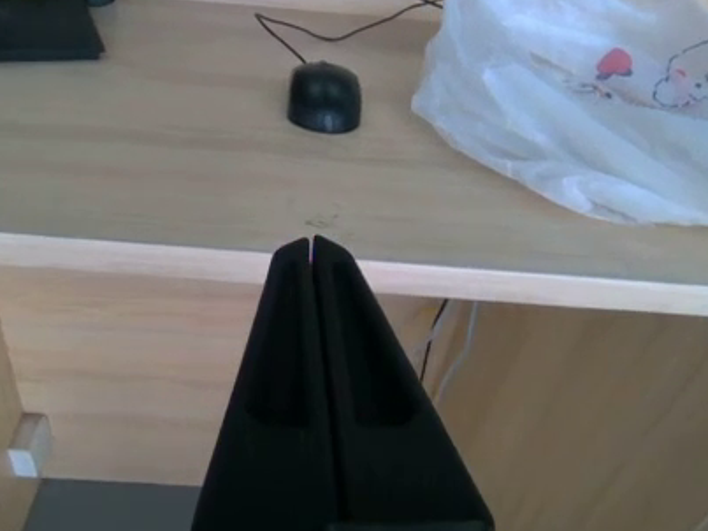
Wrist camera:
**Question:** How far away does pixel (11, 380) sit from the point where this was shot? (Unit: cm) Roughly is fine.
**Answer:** About 91 cm

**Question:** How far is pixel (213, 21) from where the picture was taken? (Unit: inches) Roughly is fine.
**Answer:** About 23 in

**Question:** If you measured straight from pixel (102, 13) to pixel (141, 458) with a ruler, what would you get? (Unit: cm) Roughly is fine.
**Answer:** About 84 cm

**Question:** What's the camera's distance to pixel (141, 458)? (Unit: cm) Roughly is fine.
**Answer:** About 108 cm

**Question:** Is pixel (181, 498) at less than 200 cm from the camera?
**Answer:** Yes

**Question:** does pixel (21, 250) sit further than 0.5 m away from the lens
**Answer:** No

